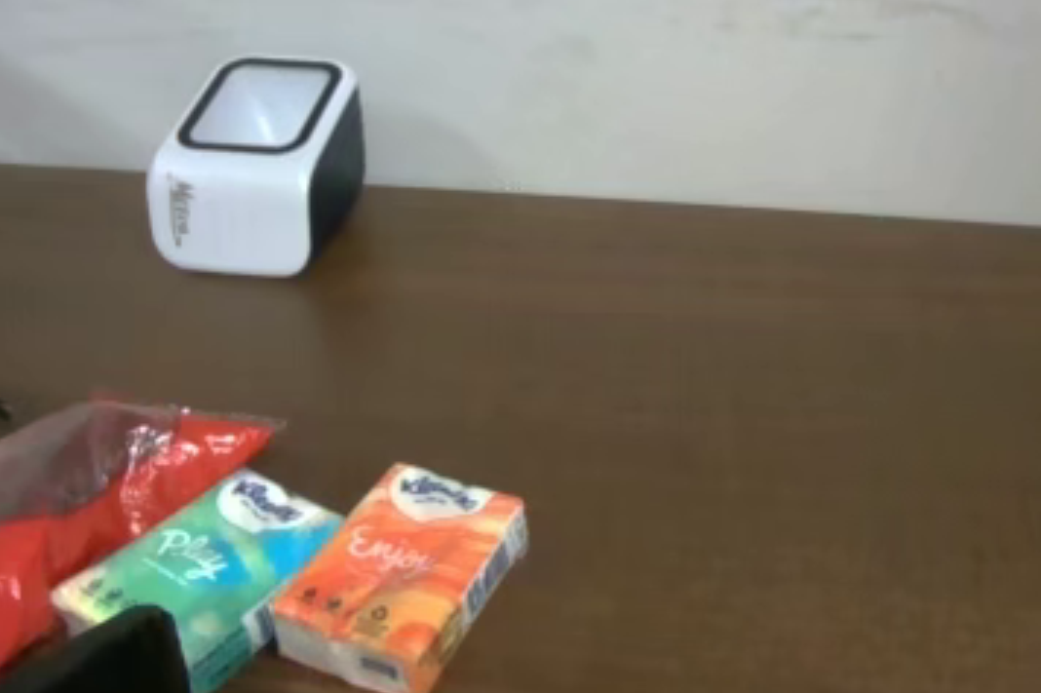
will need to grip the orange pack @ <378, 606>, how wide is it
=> A gripper closing on the orange pack @ <378, 606> needs an opening of about 5.2 centimetres.
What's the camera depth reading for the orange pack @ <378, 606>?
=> From where the picture was taken, the orange pack @ <378, 606> is about 28.2 centimetres away.
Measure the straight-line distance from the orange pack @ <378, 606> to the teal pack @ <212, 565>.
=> In the real scene, the orange pack @ <378, 606> and the teal pack @ <212, 565> are separated by 5.5 centimetres, point to point.
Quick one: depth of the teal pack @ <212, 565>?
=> The photo places the teal pack @ <212, 565> at a depth of 29.1 centimetres.
